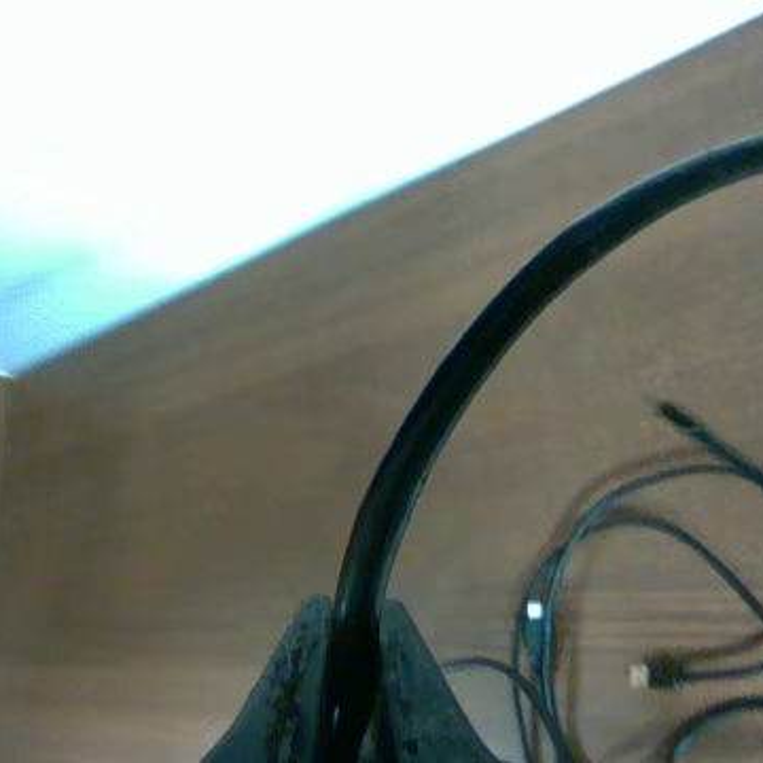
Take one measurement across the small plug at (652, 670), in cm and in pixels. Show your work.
Physical size ≈ 3.1 cm
Endpoints: (630, 670), (683, 670)
Apparent size = 683 - 630 = 53 px
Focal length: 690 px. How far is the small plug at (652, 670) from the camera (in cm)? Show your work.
Distance from the camera = focal length × physical size / apparent size = 690 × 3.1 / 53 = 40.4 cm
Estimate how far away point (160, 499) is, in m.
0.772
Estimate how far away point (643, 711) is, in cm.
42.8
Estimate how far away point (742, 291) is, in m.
0.451
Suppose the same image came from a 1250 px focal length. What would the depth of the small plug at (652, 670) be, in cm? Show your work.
Distance from the camera = focal length × physical size / apparent size = 1250 × 3.1 / 53 = 73.1 cm
